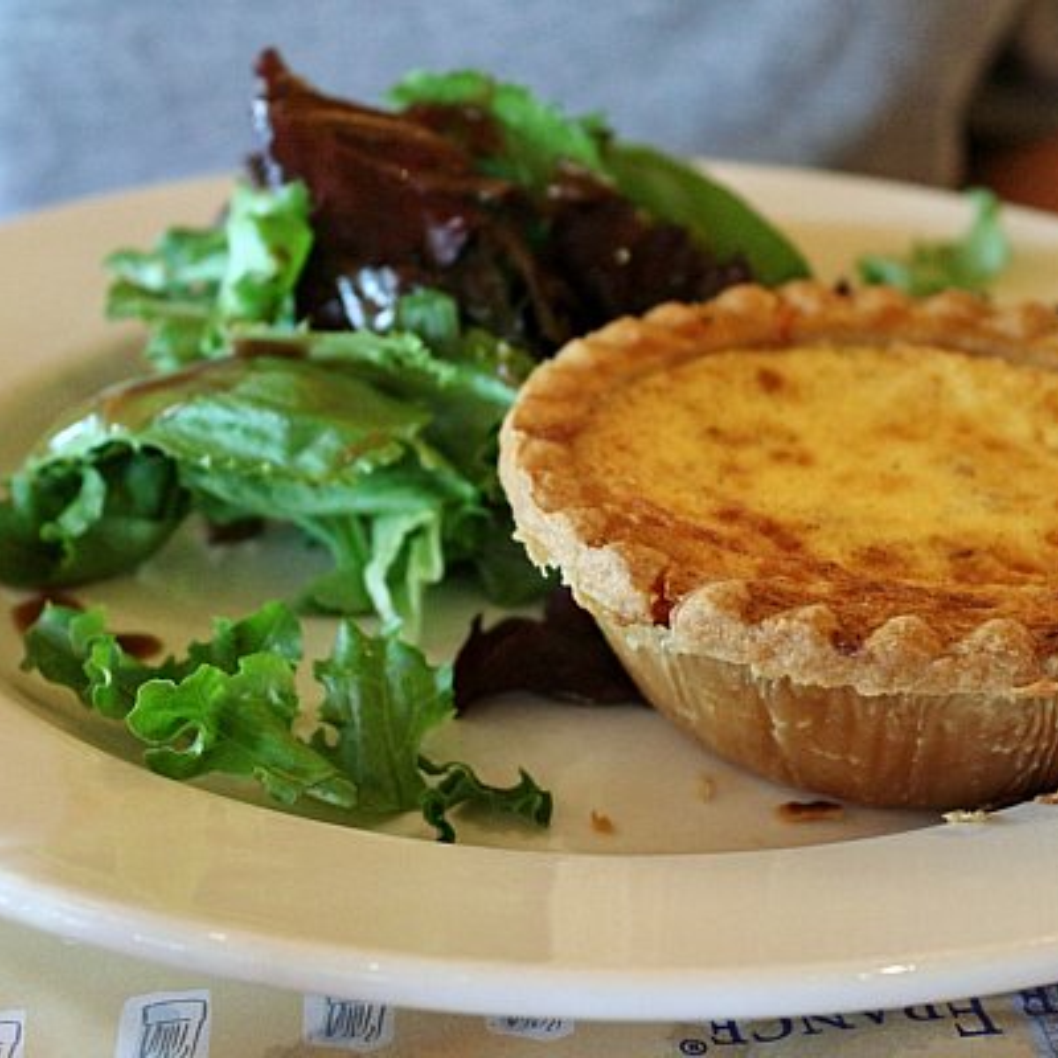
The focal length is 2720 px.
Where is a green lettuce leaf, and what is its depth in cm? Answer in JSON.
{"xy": [265, 710], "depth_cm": 36.5}
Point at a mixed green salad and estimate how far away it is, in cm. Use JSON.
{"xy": [353, 416], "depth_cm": 41.9}
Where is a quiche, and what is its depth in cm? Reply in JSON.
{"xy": [921, 535], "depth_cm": 37.7}
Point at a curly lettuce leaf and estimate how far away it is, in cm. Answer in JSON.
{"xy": [252, 472], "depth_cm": 41.4}
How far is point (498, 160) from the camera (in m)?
0.47
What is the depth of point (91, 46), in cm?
55.2
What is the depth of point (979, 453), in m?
0.40
